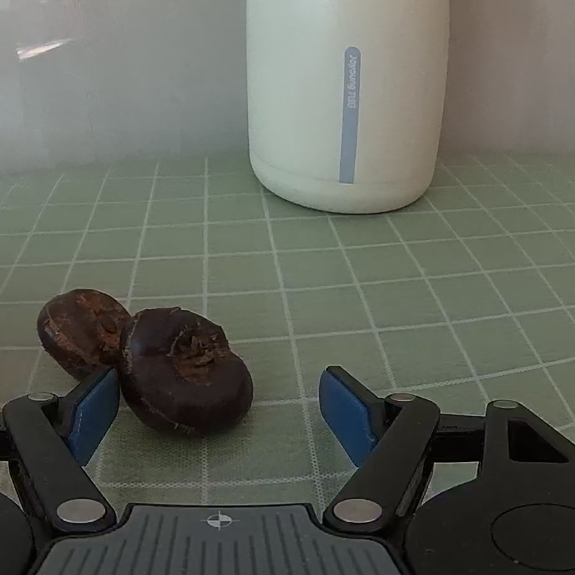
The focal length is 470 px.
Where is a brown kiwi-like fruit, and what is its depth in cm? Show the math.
Location: (186, 382)
Opposite edges: (186, 310), (186, 435)
Span in pixels = 435 - 310 = 125 px
Actual span ≈ 4.3 cm
Distance from the camera = focal length · actual span / span in pixels = 470 · 4.3 / 125 = 16.2 cm
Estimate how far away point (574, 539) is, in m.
0.044
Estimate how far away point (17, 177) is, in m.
0.352
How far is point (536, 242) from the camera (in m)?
0.243
